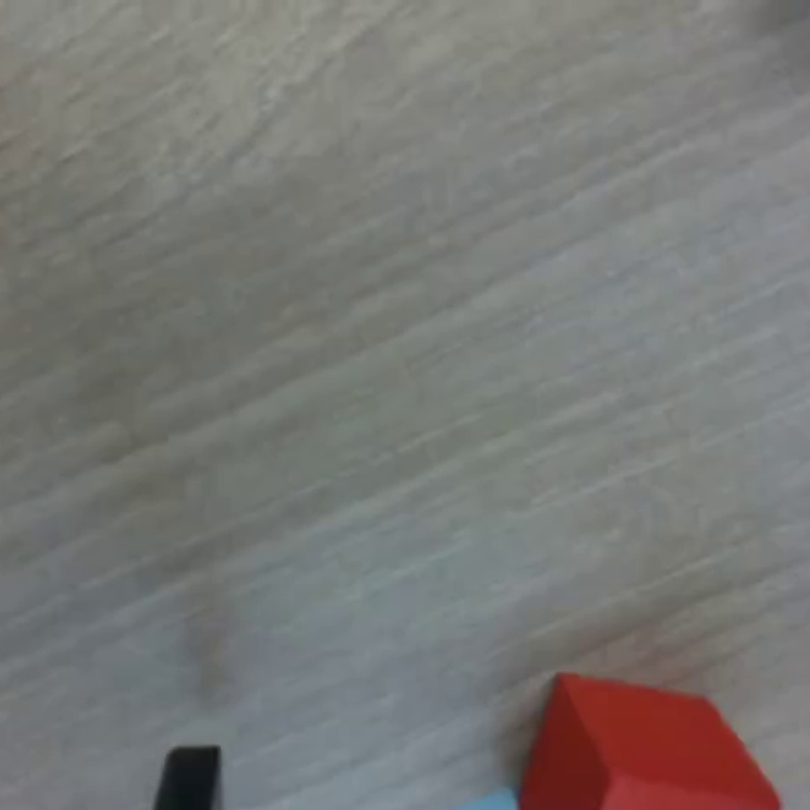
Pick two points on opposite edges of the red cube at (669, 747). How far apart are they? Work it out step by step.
True span ≈ 3.1 cm
Opposite edges: (531, 747), (744, 747)
Span in the image = 744 − 531 = 213 px
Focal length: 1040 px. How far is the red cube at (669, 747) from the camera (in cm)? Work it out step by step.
Distance from the camera = focal length × true span ÷ span in the image = 1040 × 3.1 ÷ 213 = 15.1 cm
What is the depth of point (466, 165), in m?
0.14
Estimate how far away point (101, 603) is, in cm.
15.7
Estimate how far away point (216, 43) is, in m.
0.13
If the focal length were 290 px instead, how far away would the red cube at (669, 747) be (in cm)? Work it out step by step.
Distance from the camera = focal length × true span ÷ span in the image = 290 × 3.1 ÷ 213 = 4.2 cm
